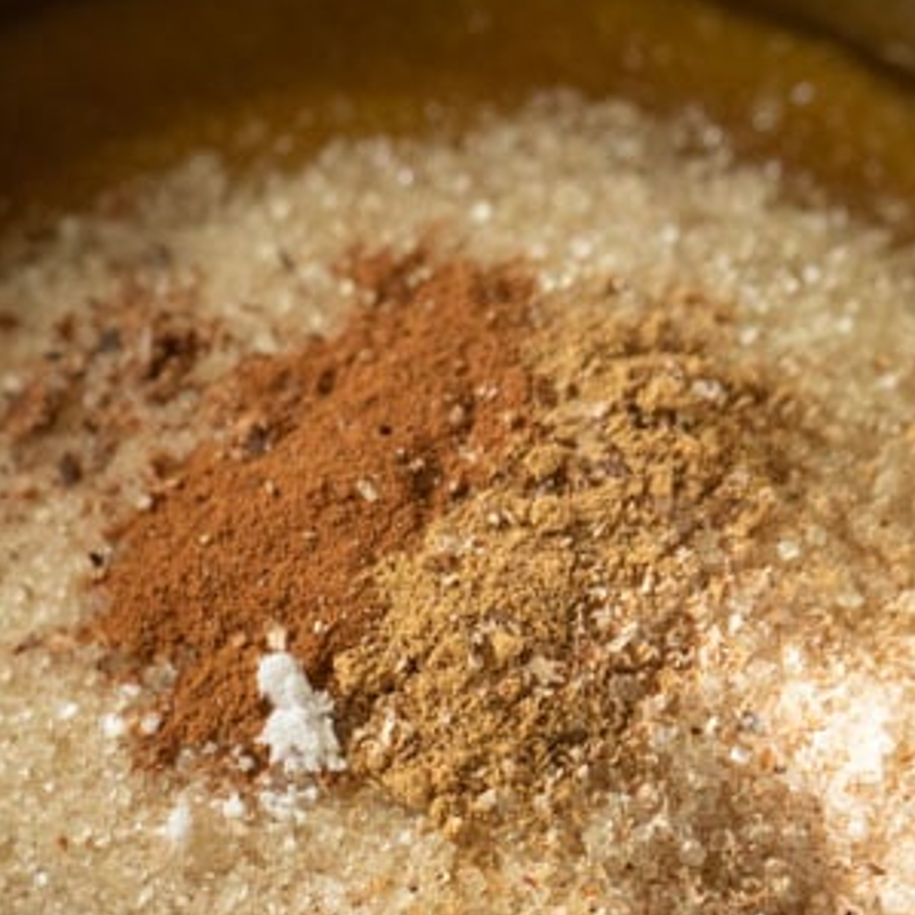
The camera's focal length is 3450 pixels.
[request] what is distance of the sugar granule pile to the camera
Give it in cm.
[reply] Close to 27.3 cm.
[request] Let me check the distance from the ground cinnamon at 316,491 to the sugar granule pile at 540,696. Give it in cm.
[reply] About 2.6 cm, straight-line.
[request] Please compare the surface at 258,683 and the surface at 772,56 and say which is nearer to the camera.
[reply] The surface at 258,683.
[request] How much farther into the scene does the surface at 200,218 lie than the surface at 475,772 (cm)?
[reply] Roughly 4.1 cm farther from the camera.
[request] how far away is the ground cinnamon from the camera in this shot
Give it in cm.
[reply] Its depth is about 28.2 cm.
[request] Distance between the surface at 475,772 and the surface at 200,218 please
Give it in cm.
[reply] My estimate is 6.8 cm.
